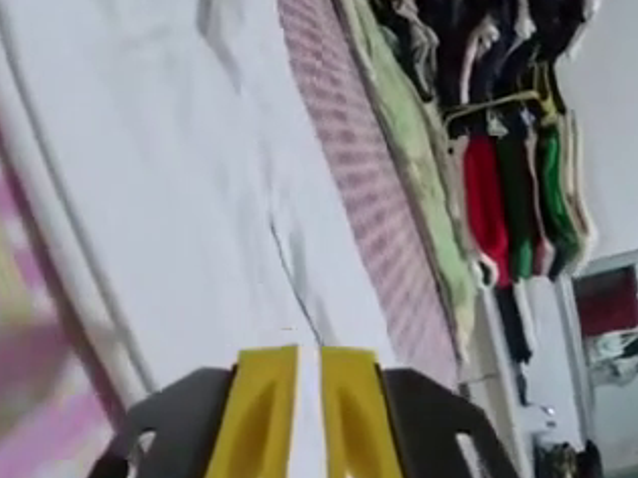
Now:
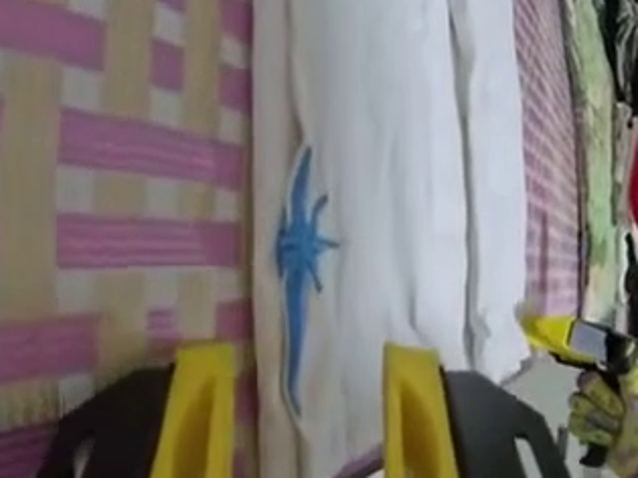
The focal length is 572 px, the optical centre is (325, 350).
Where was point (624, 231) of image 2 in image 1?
[475, 262]
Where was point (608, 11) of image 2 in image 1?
[402, 43]
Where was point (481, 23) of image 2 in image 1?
[339, 313]
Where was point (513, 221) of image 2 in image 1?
hidden
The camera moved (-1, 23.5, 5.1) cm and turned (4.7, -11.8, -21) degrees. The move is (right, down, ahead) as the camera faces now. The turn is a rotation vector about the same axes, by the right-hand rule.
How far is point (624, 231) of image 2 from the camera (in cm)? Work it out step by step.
Same point in image 1: (475, 262)
Lens distortion: too large to triangulate
Depth ~ 80.9 cm
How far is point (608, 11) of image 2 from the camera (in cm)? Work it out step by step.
Same point in image 1: (402, 43)
Lens distortion: too large to triangulate
Depth ~ 78.9 cm
